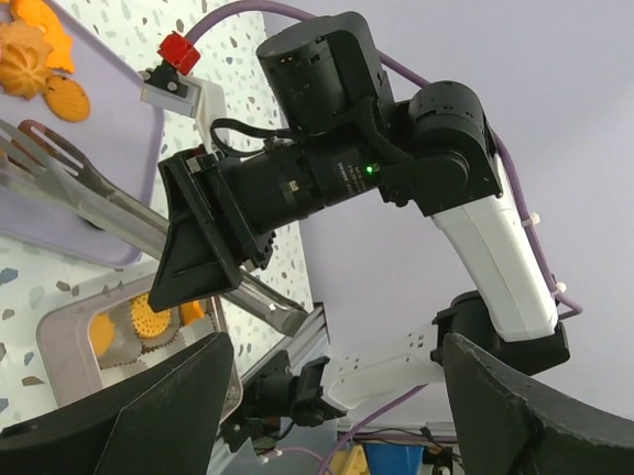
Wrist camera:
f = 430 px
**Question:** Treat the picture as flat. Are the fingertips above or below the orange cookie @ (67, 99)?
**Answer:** Below

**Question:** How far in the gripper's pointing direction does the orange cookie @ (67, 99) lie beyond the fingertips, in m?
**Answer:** Around 0.299 metres

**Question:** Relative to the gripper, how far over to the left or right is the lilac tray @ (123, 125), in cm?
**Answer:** 24.5 centimetres left

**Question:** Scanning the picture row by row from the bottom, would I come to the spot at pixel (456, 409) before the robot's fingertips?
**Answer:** Yes

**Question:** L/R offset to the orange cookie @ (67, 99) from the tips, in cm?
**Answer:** 26.0 centimetres left

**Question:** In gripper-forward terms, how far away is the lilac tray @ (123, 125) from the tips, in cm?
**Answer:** Around 34.3 centimetres

